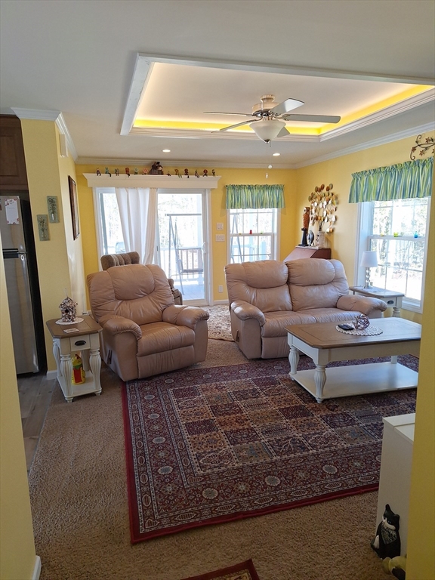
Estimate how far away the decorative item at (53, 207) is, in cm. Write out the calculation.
Edges: (51, 195), (54, 223)
Physical size ≈ 25.2 cm
Size in pixels = sqrt((54 - 51)^2 + (223 - 195)^2) = 28 px
Focal length ≈ 390 px
Distance from the camera = focal length * physical size / size in pixels = 390 * 25.2 / 28 = 351.0 cm
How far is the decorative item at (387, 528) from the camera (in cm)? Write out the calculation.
Edges: (386, 504), (386, 558)
Physical size ≈ 23.6 cm
Size in pixels = 558 - 504 = 54 px
Distance from the camera = focal length * physical size / size in pixels = 390 * 23.6 / 54 = 170.4 cm
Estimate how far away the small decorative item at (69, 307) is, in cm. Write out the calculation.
Edges: (68, 296), (68, 322)
Physical size ≈ 24.6 cm
Size in pixels = 322 - 296 = 26 px
Distance from the camera = focal length * physical size / size in pixels = 390 * 24.6 / 26 = 369.0 cm
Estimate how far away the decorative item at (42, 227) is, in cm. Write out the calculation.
Edges: (41, 214), (45, 241)
Physical size ≈ 24.4 cm
Size in pixels = sqrt((45 - 41)^2 + (241 - 214)^2) = 27 px
Distance from the camera = focal length * physical size / size in pixels = 390 * 24.4 / 27 = 352.4 cm
